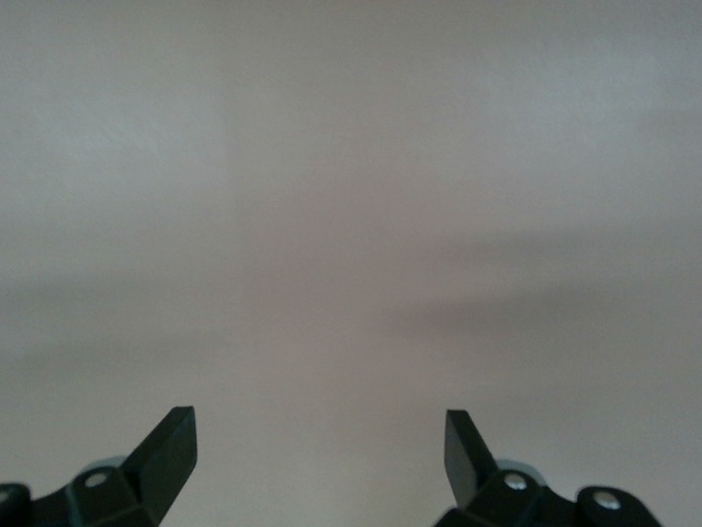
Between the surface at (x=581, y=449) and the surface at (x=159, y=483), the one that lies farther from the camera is the surface at (x=581, y=449).
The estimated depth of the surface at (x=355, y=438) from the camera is 55 cm.
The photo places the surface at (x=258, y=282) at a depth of 50 cm.
